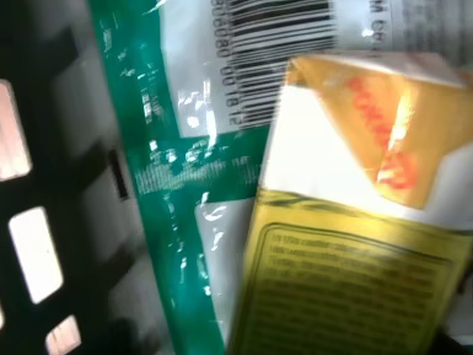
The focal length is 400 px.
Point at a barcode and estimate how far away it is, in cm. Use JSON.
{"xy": [278, 25], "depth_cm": 10.3}
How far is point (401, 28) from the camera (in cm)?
10.2
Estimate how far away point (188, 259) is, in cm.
12.6
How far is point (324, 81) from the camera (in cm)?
6.1
